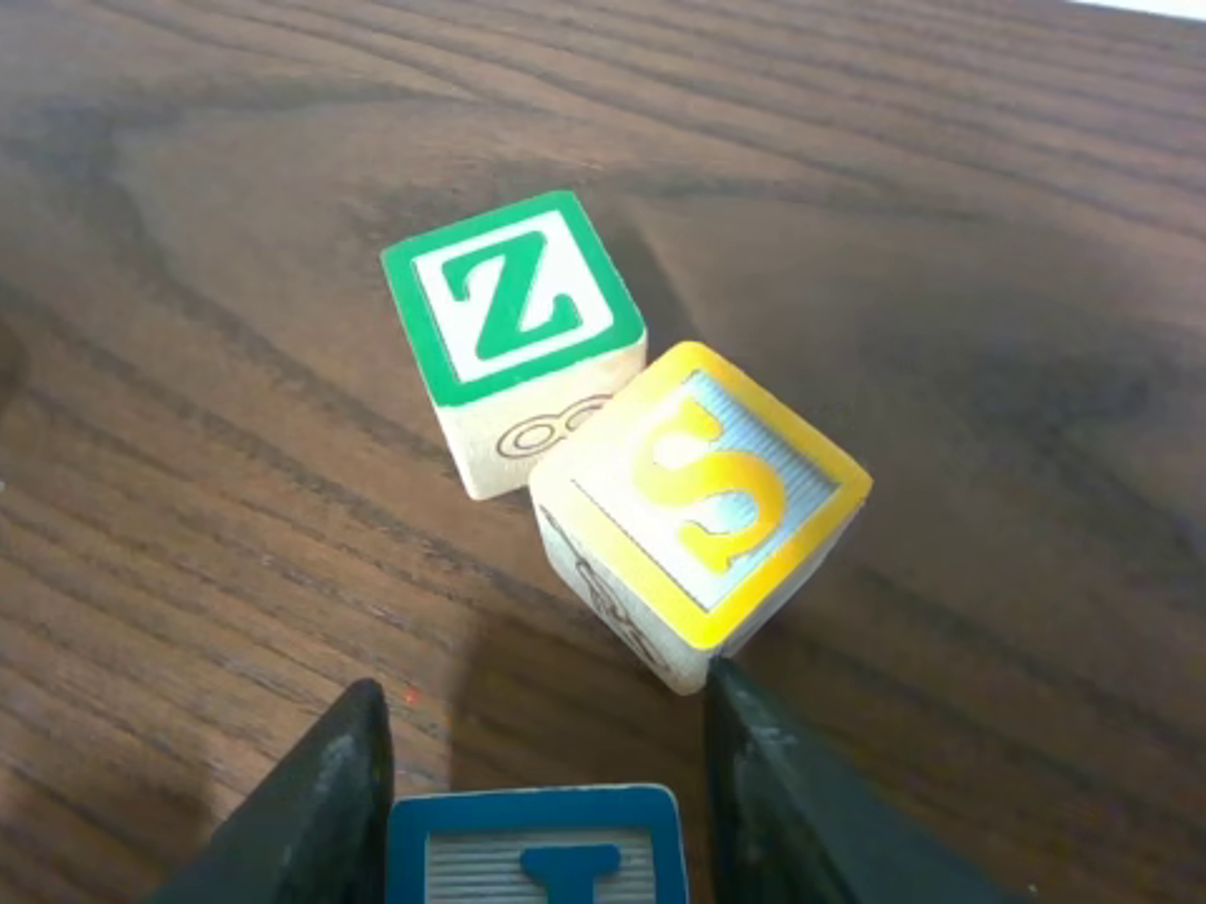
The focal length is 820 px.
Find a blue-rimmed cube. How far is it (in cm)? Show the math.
Position in the image: (551, 844)
Endpoints: (390, 844), (682, 844)
Size in pixels = 682 - 390 = 292 px
Physical size: about 2.9 cm
Distance = focal length * physical size / size in pixels = 820 * 2.9 / 292 = 8.1 cm
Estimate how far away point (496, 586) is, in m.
0.12
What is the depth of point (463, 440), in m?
0.11
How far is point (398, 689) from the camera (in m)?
0.12
